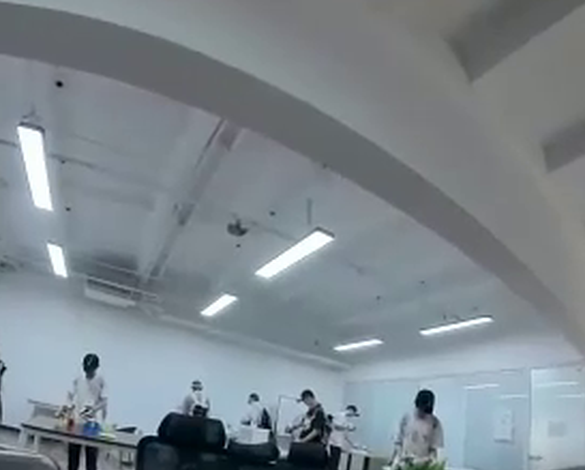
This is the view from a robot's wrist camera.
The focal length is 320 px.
Estimate depth: the spot at pixel (153, 260).
About 476 centimeters.

What's nearer the camera in this picture, the spot at pixel (114, 316) or the spot at pixel (22, 207)?
The spot at pixel (22, 207).

How far do you reckon the spot at pixel (279, 342) is from the spot at pixel (506, 301)?
About 385 centimeters.

